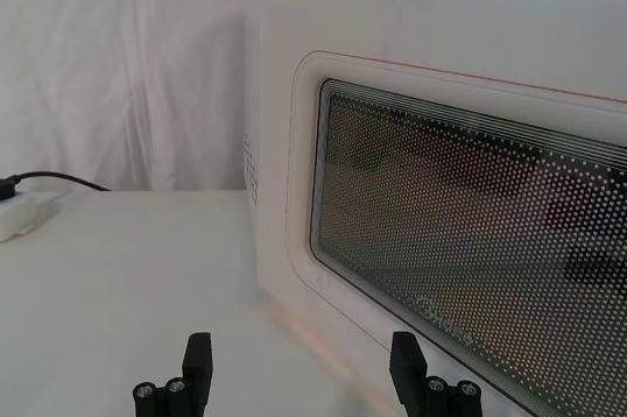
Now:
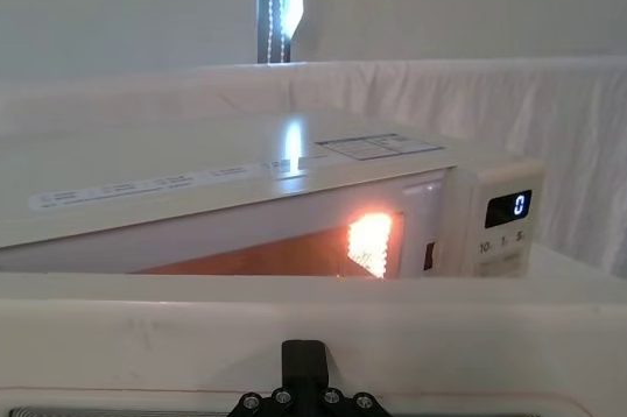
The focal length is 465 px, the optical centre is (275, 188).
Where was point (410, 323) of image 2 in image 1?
out of view
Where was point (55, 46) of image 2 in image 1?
out of view
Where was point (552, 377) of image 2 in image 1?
out of view
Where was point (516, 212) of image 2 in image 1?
out of view
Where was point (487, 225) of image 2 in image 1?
out of view
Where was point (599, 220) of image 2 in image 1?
out of view
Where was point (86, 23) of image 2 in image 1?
out of view
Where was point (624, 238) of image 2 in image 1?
out of view
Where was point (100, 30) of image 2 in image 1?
out of view
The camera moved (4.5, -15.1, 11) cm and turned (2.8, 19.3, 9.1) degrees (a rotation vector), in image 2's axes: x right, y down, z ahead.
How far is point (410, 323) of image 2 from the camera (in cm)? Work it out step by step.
In image 1: out of view, so can't triangulate
Depth by eye: about 17.0 cm
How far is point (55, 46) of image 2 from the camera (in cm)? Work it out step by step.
In image 1: out of view, so can't triangulate
Depth by eye: about 67.3 cm
